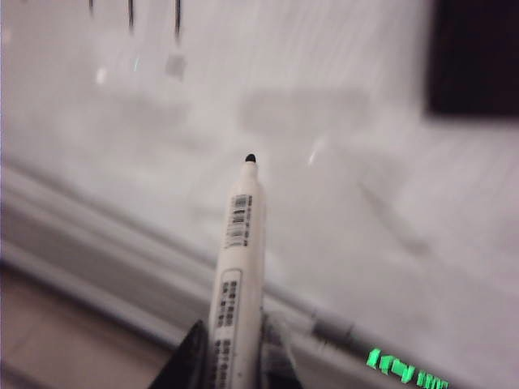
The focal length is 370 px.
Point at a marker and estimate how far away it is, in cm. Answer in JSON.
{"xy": [235, 314], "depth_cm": 9.7}
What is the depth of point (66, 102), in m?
0.30
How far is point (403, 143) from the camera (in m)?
0.23
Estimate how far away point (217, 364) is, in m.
0.09
